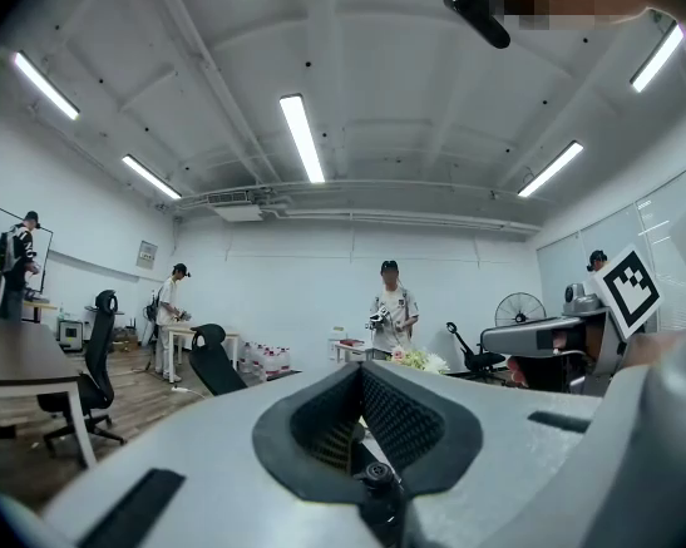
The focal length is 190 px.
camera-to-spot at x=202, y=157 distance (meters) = 2.57
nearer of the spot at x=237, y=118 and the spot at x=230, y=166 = spot at x=237, y=118
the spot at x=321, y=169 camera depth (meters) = 2.15
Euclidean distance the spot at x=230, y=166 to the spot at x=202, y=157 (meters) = 0.52
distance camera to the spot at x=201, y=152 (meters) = 2.46
